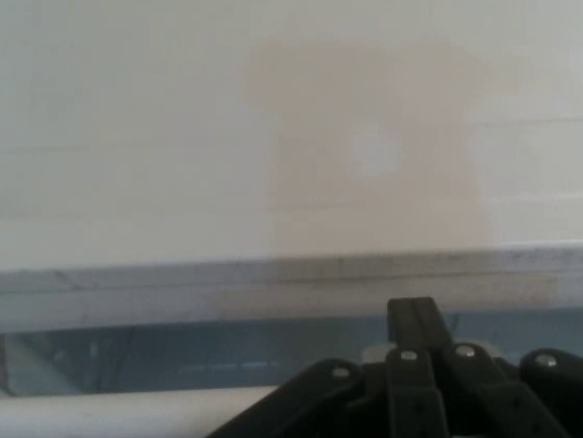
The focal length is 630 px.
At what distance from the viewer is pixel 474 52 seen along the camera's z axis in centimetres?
26.1

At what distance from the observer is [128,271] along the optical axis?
0.730 feet

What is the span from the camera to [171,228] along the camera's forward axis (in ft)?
0.740

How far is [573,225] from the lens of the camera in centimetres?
21.8

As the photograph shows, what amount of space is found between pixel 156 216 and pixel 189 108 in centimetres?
5.0

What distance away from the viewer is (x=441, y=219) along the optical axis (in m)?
0.222

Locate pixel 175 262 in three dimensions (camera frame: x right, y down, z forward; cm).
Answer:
(-4.0, 1.5, 22.0)

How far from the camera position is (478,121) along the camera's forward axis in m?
0.243

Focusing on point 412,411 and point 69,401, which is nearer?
point 412,411

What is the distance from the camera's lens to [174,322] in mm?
252

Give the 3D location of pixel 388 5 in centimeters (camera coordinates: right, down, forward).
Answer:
(4.2, -9.3, 27.7)

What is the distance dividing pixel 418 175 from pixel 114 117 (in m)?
0.120

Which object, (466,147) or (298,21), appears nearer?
(466,147)

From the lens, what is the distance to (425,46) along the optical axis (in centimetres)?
26.4

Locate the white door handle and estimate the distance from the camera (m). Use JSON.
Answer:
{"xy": [92, 418], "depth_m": 0.208}

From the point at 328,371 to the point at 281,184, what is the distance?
11.0cm

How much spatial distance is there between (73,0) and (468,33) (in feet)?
0.567
